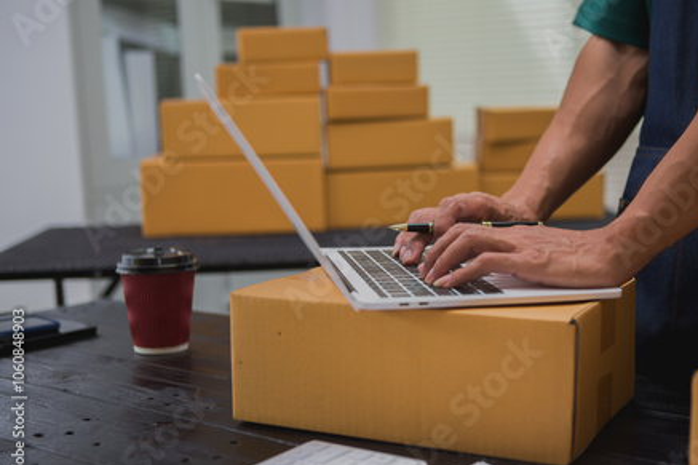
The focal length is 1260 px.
Query: What's the distance from my viewpoint to the silver laptop?
(A) 3661 millimeters
(B) 6728 millimeters
(C) 1084 millimeters
(D) 1992 millimeters
Result: (C) 1084 millimeters
Query: What's the distance from my viewpoint to the pen?
(A) 1195 millimeters
(B) 2454 millimeters
(C) 582 millimeters
(D) 5036 millimeters
Result: (A) 1195 millimeters
Query: What's the distance from my viewpoint to the laptop keyboard at (404, 277)?
(A) 1058 millimeters
(B) 1513 millimeters
Result: (A) 1058 millimeters
Query: What's the distance from my viewpoint to the disposable coffee cup?
(A) 467 millimeters
(B) 754 millimeters
(C) 1218 millimeters
(D) 1966 millimeters
Result: (C) 1218 millimeters
Query: What's the distance from my viewpoint to the cardboard box at (432, 371)?
(A) 654 millimeters
(B) 965 millimeters
(C) 1423 millimeters
Result: (B) 965 millimeters
